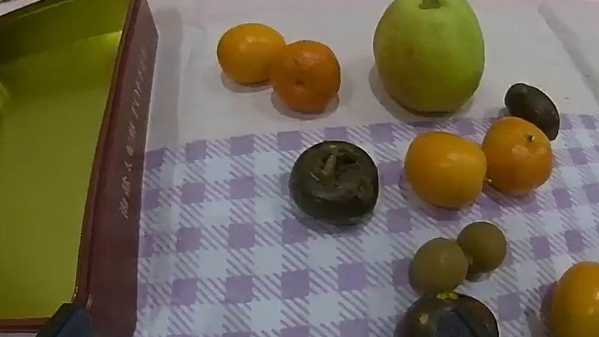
After rotating the photo 90 degrees counterclockwise, is the green pear higher or lower than the dark fruit at 335,186?
Answer:
higher
Which way would a fan aimed from the green pear at the dark fruit at 335,186 push the air, right or left as seen by the camera?
Answer:
left
